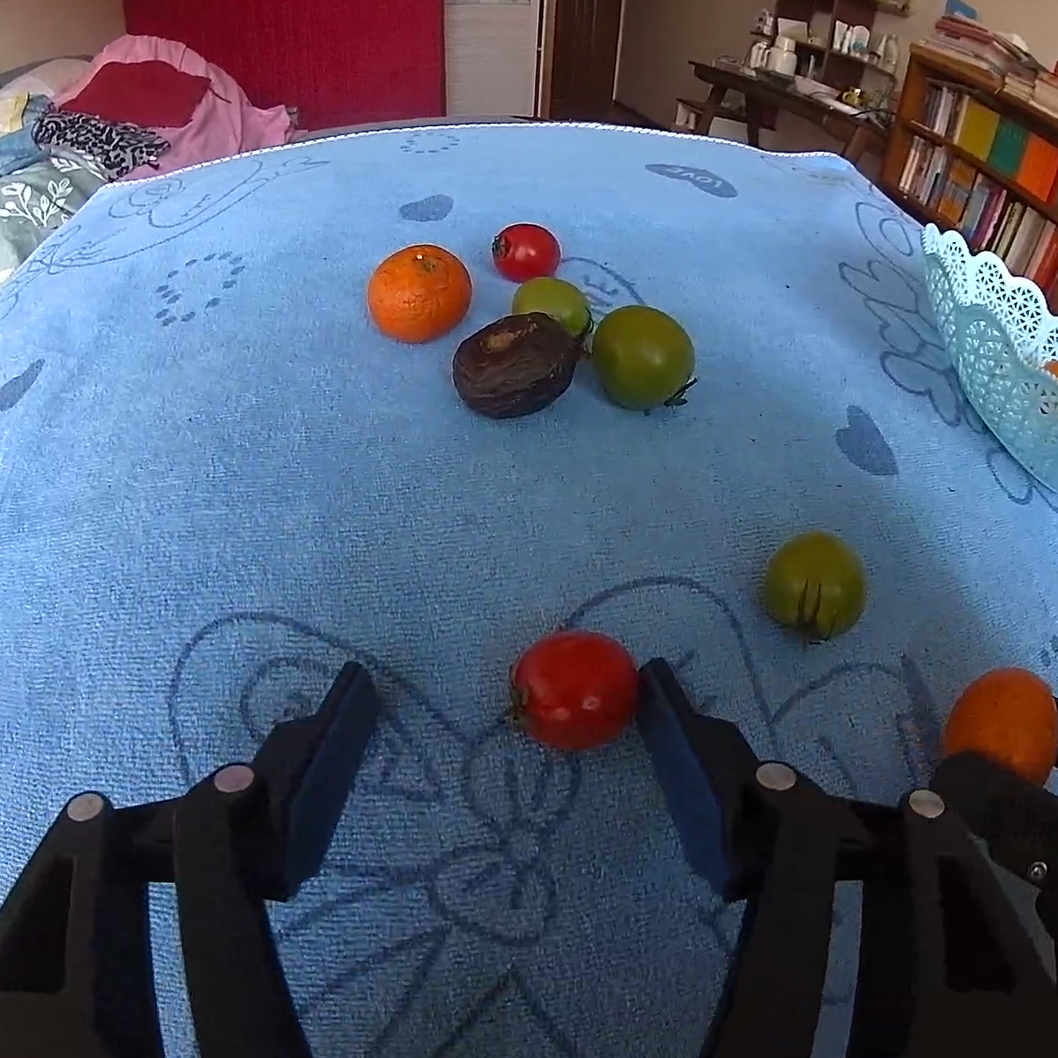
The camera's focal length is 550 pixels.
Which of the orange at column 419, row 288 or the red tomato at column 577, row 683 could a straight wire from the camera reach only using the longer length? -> The orange
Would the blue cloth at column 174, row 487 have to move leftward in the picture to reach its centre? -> No
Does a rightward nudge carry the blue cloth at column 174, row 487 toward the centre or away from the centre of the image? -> Toward the centre
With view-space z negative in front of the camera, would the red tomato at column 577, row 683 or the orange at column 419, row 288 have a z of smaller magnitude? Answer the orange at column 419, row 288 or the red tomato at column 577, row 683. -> The red tomato
